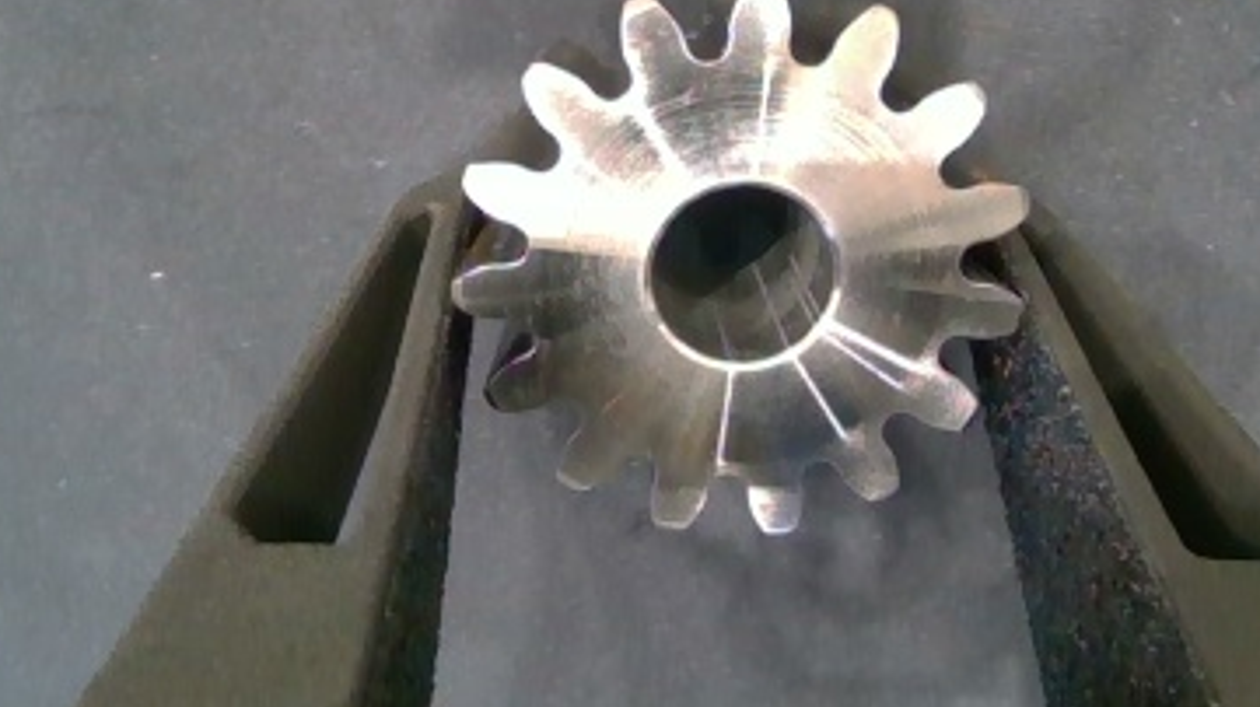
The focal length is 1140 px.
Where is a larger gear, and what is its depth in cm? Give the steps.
Position in the image: (740, 295)
Edges: (515, 393), (983, 112)
Size in pixels = √((983 - 515)² + (393 - 112)²) = 546 px
True size ≈ 5.2 cm
Depth = focal length · true size / size in pixels = 1140 · 5.2 / 546 = 10.9 cm
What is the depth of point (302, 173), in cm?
14.1
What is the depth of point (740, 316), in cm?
11.4
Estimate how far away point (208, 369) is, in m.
0.148
